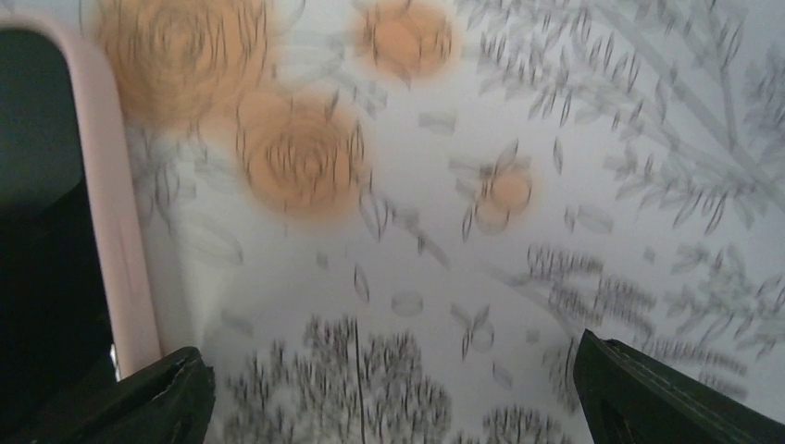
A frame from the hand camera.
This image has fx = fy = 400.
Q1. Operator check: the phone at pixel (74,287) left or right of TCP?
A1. Left.

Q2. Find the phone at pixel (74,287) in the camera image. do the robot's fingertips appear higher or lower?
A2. Lower.

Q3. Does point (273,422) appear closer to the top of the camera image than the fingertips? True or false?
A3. False.

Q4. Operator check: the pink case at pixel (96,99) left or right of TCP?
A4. Left.

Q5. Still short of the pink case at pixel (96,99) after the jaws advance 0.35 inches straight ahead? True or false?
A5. True.

